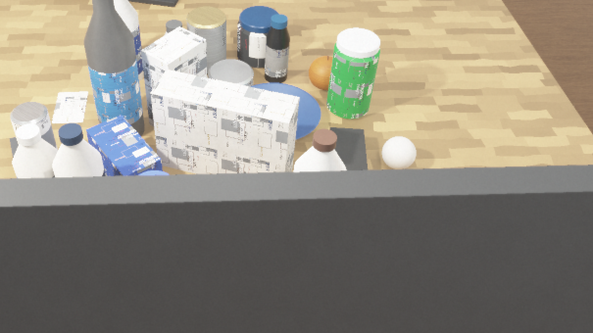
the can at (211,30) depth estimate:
111.4 centimeters
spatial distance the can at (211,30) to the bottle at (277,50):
12.6 centimeters
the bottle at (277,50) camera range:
112.5 centimeters
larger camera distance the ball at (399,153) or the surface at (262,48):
the surface at (262,48)
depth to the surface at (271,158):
93.1 centimeters
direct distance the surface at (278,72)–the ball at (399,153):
29.4 centimeters
